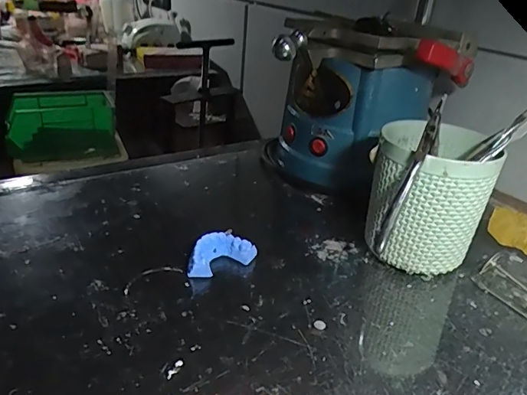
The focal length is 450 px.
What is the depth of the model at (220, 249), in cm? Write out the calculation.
Opposite edges: (187, 272), (257, 249)
Physical size ≈ 6.2 cm
Apparent size = √((257 - 187)² + (272 - 249)²) = 74 px
Depth = focal length × physical size / apparent size = 450 × 6.2 / 74 = 37.7 cm
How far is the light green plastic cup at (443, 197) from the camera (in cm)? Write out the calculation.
Opposite edges: (448, 123), (420, 274)
Physical size ≈ 13.2 cm
Apparent size = √((448 - 420)² + (274 - 123)²) = 154 px
Depth = focal length × physical size / apparent size = 450 × 13.2 / 154 = 38.6 cm
